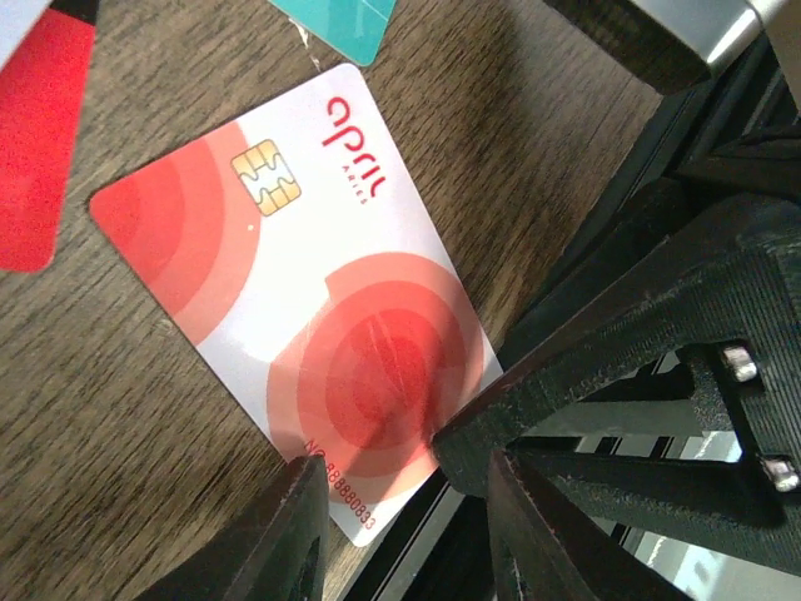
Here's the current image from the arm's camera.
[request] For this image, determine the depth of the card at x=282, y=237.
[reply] 89 millimetres
